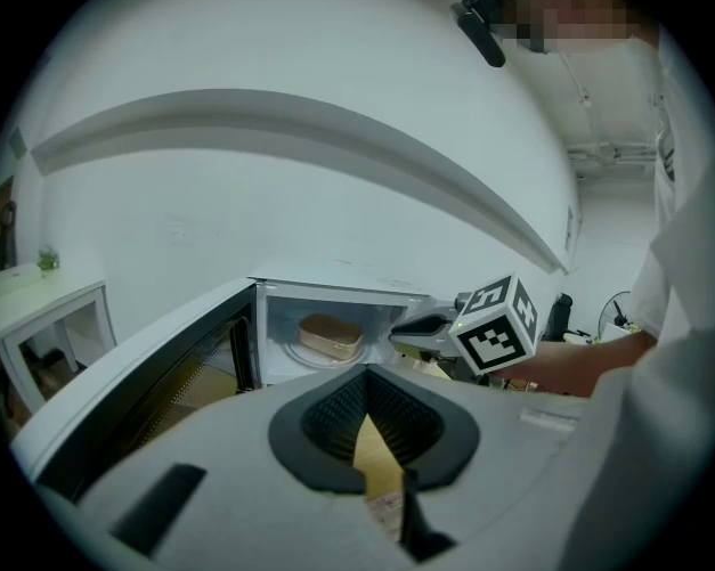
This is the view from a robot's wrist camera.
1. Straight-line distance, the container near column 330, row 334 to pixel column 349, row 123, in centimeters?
roughly 70.9 centimetres
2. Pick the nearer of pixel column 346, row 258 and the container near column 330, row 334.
The container near column 330, row 334.
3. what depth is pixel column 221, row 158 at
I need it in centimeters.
That's 45.6 centimetres.
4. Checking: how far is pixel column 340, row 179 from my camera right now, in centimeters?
That's 60.6 centimetres.
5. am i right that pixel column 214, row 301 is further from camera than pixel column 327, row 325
Nope.
